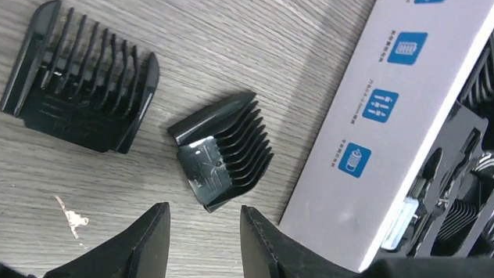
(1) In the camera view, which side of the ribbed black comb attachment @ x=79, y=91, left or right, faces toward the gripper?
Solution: Right
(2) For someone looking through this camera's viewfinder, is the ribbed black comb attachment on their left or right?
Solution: Left
